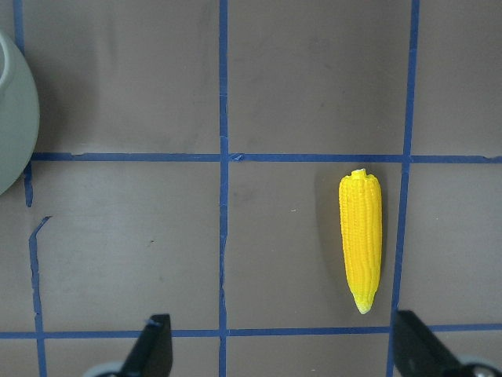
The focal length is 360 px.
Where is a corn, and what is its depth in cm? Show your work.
Pixel: (359, 192)
Edges: (358, 170), (365, 312)
Span in pixels = √((365 - 358)² + (312 - 170)²) = 142 px
Physical span ≈ 18.5 cm
Distance = focal length × physical span / span in pixels = 360 × 18.5 / 142 = 46.9 cm
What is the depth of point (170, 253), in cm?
47.2
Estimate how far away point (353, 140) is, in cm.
46.3
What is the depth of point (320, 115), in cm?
45.6
